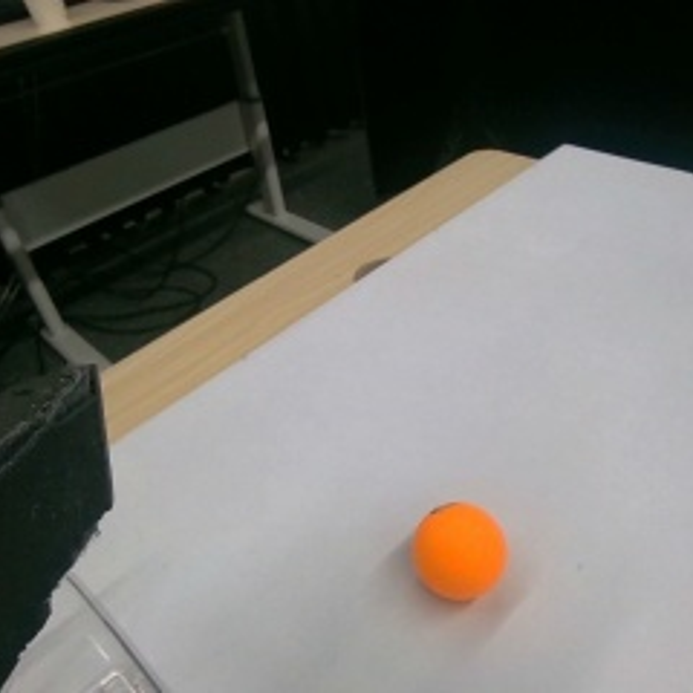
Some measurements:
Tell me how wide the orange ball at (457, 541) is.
3.9 centimetres.

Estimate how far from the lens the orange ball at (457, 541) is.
26.0 centimetres.

